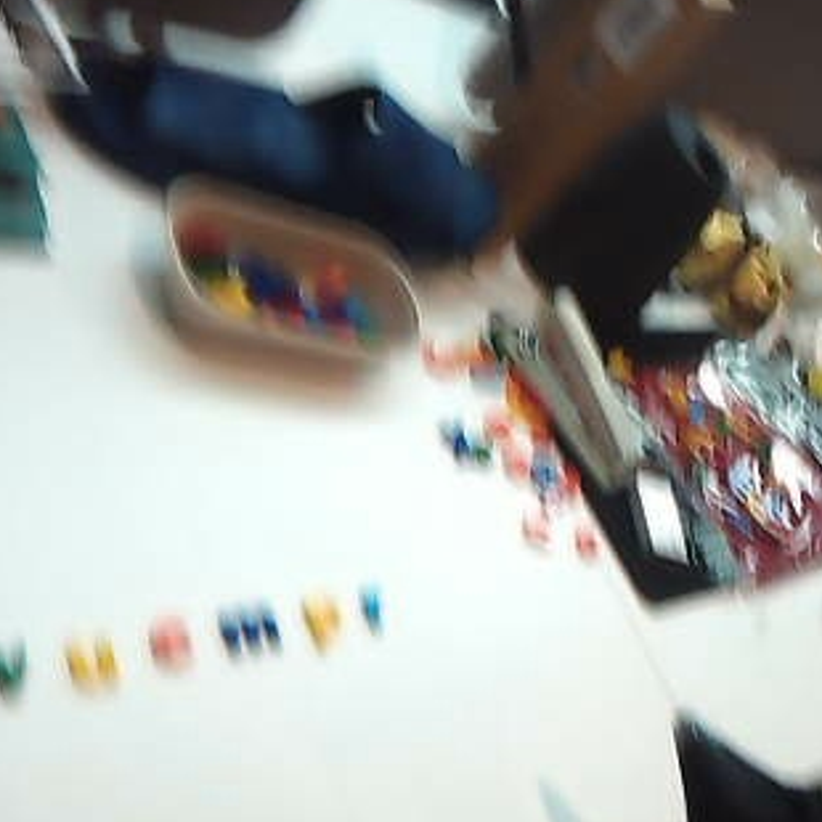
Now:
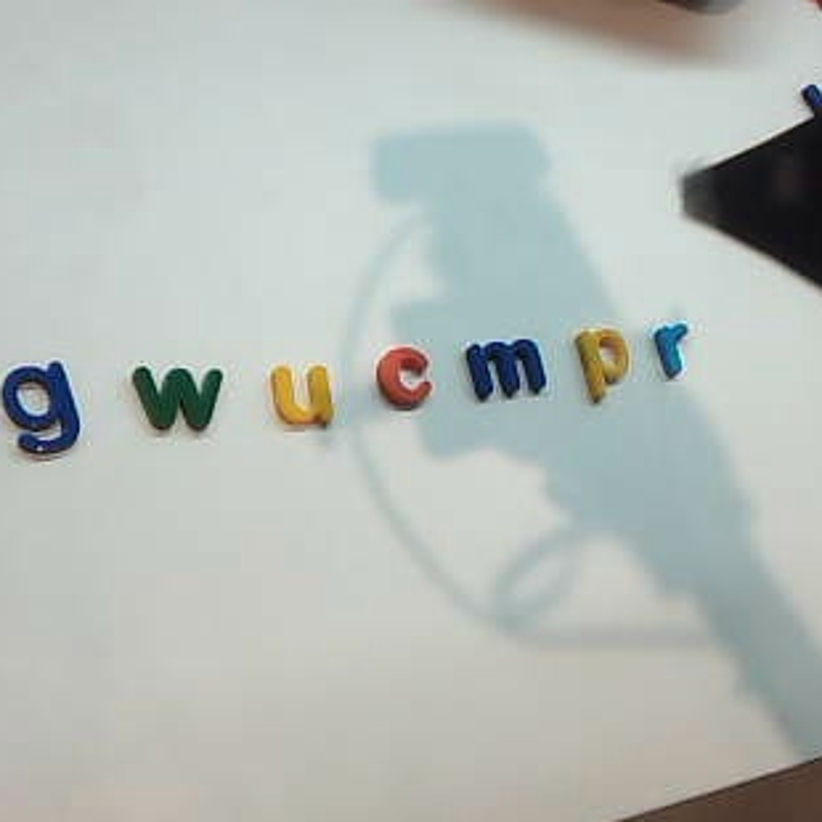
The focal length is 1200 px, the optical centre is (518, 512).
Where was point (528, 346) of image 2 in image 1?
[264, 603]
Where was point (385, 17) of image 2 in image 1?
[125, 387]
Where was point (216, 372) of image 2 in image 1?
[20, 644]
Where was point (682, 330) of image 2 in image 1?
[379, 591]
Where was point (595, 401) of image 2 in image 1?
[318, 649]
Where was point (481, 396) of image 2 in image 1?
[231, 650]
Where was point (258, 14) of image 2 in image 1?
[28, 389]
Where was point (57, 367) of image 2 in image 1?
out of view
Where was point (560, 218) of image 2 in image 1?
[274, 520]
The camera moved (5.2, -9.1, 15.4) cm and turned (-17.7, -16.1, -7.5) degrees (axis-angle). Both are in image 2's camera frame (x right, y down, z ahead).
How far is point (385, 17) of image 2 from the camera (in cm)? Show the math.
In image 1: (125, 387)
Lens distortion: small
With the camera's turn undone = (125, 387) rotated by (17.7, 16.1, 7.5) degrees = (504, -30)
Shift in x = 504 - 385 = 119 px
Pixels from centre = 504 - 518 = -14 px
Depth = (focal length * move right - pixels from centre * move ahead) / shift = (1200 * 5.2 - (-14) * 15.4) / 119 = (6240 - (-215.6)) / 119 = 6455.6 / 119 = 54.2 cm
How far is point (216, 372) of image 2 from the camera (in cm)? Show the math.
In image 1: (20, 644)
Lens distortion: small
With the camera's turn undone = (20, 644) rotated by (17.7, 16.1, 7.5) degrees = (390, 230)
Shift in x = 390 - 216 = 174 px
Pixels from centre = 390 - 518 = -128 px
Depth = (focal length * move right - pixels from centre * move ahead) / shift = (1200 * 5.2 - (-128) * 15.4) / 174 = (6240 - (-1971.2)) / 174 = 8211.2 / 174 = 47.2 cm
